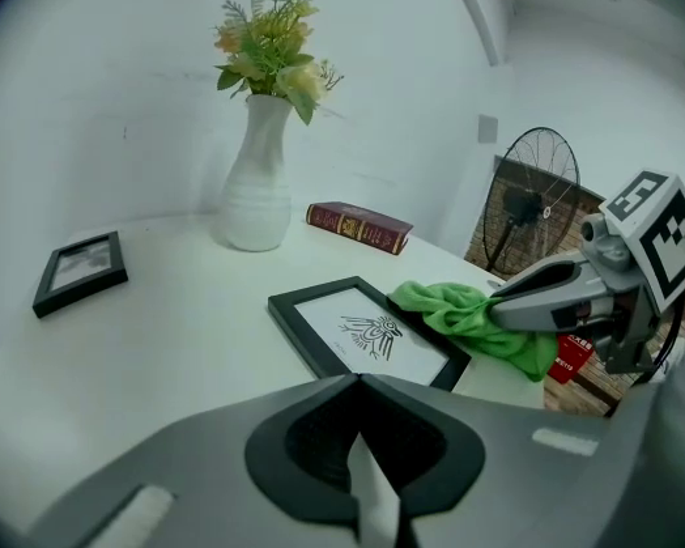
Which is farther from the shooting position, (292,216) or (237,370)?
(292,216)

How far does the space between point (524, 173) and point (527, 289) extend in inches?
68.85

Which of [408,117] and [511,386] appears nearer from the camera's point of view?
[511,386]

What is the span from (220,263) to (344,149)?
0.505m

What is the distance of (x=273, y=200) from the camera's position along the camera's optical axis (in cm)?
24.0

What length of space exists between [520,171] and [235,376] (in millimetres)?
1980

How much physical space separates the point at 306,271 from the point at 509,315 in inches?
8.86

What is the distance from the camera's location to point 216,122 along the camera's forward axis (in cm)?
30.7

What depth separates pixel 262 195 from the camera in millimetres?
228

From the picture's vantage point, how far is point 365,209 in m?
0.514

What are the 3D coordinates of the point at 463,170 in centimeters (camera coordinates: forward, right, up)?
(125.7, 90.4, 79.7)

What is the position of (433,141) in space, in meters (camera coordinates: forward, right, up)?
(0.829, 0.443, 0.667)

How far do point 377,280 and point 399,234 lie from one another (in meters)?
0.141

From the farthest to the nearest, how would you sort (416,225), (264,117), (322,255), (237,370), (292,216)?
(416,225) > (292,216) > (322,255) > (264,117) > (237,370)

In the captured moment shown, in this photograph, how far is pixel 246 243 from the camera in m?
0.255

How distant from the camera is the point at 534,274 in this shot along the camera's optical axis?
0.143m

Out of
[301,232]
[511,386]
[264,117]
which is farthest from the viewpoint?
[301,232]

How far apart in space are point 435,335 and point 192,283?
0.250m

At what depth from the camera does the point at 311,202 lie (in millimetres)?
557

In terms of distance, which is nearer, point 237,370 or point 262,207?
point 237,370

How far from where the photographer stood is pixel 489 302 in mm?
159

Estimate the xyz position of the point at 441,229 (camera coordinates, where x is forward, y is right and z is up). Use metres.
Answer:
(1.412, 0.761, 0.352)

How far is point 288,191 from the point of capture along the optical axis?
26.3cm
